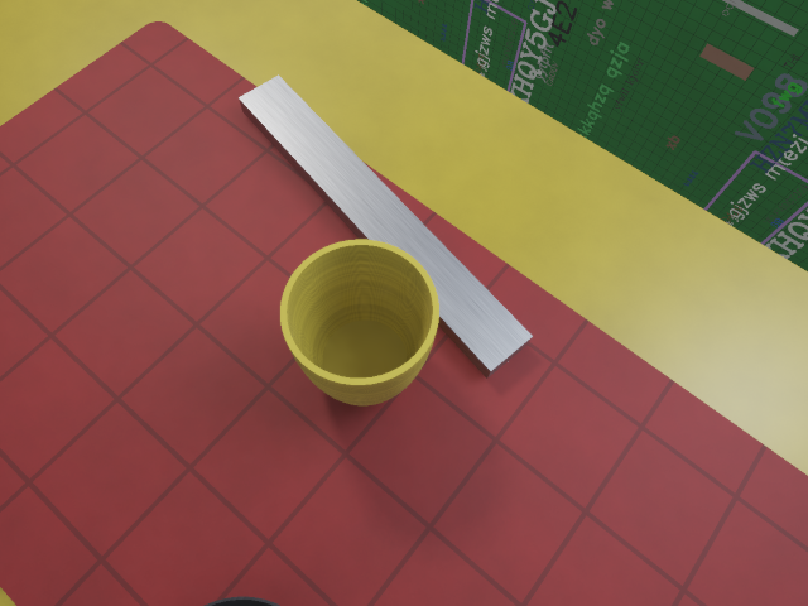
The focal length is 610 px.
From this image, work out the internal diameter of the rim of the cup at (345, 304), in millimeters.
65
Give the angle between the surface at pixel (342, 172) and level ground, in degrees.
0
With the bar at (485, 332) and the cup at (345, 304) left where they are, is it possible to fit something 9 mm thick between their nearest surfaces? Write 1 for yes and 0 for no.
1
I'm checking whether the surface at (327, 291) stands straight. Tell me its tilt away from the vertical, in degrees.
7
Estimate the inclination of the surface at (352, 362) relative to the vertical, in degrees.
90
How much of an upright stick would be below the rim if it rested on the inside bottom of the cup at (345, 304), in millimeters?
69
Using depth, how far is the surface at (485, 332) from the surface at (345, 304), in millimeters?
78
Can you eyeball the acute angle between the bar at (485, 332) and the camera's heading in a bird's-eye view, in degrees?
44
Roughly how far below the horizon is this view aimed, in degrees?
66
